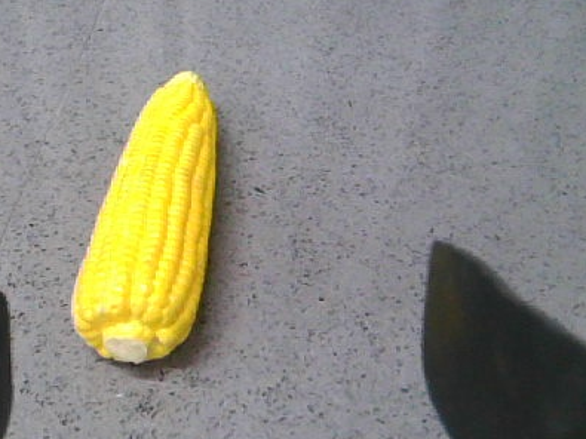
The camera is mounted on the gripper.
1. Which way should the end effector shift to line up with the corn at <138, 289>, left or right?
left
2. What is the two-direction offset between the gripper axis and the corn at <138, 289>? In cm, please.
3.0cm to the left, 8.6cm down
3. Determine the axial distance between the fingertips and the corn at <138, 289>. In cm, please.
14.1cm
